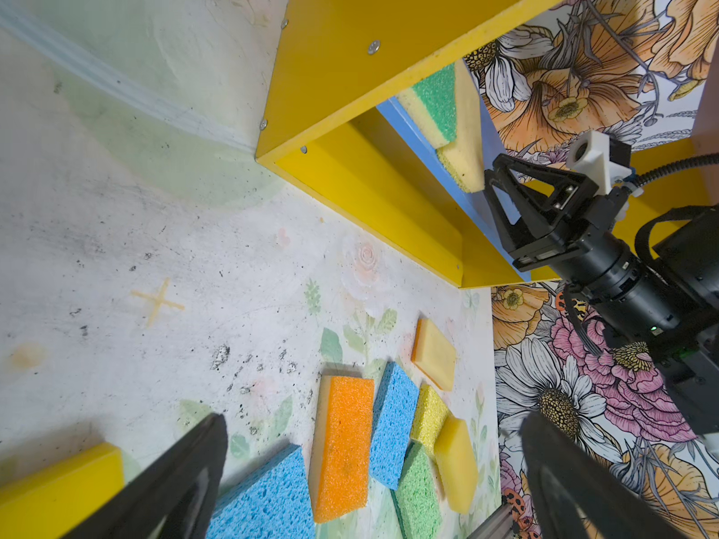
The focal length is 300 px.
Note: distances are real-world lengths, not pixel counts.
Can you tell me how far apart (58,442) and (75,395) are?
2.2 centimetres

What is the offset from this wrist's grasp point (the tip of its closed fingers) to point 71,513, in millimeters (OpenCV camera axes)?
(-141, 61, 60)

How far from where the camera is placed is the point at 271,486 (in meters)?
0.25

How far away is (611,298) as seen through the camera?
10.25 inches

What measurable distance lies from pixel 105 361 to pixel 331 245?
0.22 m

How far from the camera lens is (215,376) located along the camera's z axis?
0.24 m

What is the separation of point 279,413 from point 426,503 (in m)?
0.28

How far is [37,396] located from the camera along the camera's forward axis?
16.9cm

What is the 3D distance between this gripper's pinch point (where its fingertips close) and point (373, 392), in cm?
27.1

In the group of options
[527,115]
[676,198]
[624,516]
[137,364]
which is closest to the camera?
[624,516]

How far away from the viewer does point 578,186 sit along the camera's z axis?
0.818 ft

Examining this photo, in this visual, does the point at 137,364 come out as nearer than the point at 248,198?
Yes

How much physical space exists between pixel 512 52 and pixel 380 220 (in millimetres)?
364

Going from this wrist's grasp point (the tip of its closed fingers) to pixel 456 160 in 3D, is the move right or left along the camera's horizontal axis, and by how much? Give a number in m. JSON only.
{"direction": "right", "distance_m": 0.081}

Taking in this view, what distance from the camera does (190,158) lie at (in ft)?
0.80

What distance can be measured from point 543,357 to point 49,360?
36.25 inches

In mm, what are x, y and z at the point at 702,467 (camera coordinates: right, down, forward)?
(679, 365, 574)

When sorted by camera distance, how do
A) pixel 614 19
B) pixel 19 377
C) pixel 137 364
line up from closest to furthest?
1. pixel 19 377
2. pixel 137 364
3. pixel 614 19

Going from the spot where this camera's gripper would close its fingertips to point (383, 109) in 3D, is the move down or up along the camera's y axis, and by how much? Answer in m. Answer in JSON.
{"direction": "up", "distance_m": 0.156}

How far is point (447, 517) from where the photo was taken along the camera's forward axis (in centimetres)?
49.6

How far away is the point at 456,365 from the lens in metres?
0.59

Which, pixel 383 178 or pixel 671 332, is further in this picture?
pixel 383 178

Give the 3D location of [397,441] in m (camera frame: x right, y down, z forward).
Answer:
(0.049, 0.203, 0.389)

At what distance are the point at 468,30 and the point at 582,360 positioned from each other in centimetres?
83.5

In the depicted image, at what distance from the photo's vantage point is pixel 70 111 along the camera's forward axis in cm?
19.0

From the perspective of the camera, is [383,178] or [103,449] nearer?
[103,449]

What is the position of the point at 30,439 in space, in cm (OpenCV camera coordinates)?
(-16.6, 8.1, 16.6)
